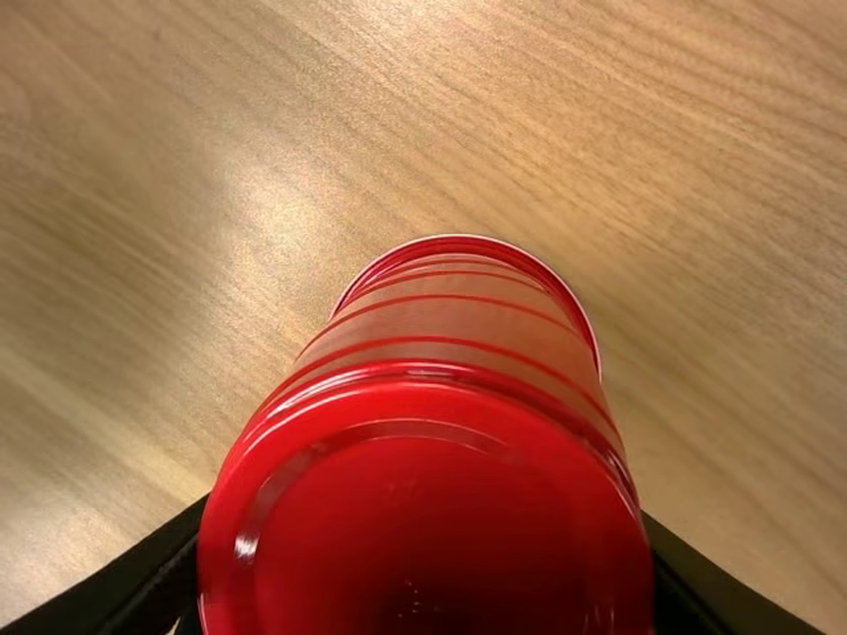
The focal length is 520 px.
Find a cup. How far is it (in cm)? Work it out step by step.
Location: (437, 503)
Edges: (241, 435), (618, 435)
Apparent size = 618 − 241 = 377 px
Physical size ≈ 5.4 cm
Distance from the camera = focal length × physical size ÷ apparent size = 520 × 5.4 ÷ 377 = 7.4 cm
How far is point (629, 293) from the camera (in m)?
0.170
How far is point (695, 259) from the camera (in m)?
0.167
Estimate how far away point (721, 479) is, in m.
0.177
